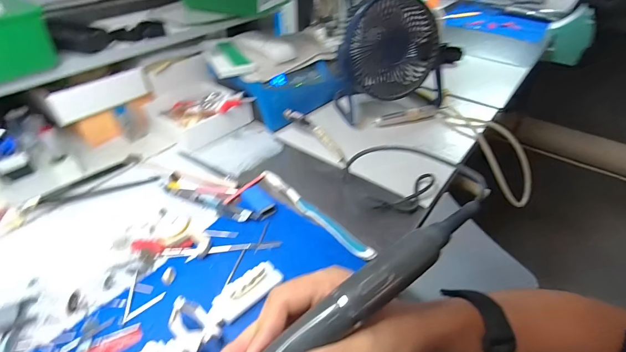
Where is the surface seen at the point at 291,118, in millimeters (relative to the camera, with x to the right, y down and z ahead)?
(-35, -94, 524)

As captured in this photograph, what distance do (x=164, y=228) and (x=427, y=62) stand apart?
480mm

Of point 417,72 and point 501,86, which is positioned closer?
point 417,72

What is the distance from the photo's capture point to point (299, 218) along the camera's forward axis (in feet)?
1.239

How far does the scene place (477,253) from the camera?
14.10 inches

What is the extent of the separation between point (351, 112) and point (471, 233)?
26.0 centimetres

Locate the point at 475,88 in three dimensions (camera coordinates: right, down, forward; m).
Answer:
(0.420, -0.226, 0.835)

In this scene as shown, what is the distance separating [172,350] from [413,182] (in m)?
0.325

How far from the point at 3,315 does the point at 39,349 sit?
0.049 m

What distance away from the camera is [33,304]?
0.299 metres

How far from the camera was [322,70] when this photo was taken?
58.7 cm

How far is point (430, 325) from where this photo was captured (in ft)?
0.769

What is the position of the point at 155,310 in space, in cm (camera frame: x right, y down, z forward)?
(-14.6, 12.4, 29.8)

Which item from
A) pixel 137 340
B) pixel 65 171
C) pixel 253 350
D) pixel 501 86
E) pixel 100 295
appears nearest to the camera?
pixel 253 350

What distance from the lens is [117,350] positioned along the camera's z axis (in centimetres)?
27.1

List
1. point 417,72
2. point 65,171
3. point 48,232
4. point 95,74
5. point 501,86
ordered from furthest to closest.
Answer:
point 501,86 → point 417,72 → point 95,74 → point 65,171 → point 48,232

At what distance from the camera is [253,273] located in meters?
0.301

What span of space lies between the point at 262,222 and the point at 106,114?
1.071ft

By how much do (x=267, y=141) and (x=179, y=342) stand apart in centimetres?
31.4

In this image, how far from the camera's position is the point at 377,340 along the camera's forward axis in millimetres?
201

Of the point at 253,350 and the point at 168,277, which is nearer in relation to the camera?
the point at 253,350

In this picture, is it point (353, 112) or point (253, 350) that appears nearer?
point (253, 350)

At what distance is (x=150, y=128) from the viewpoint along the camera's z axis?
0.538m
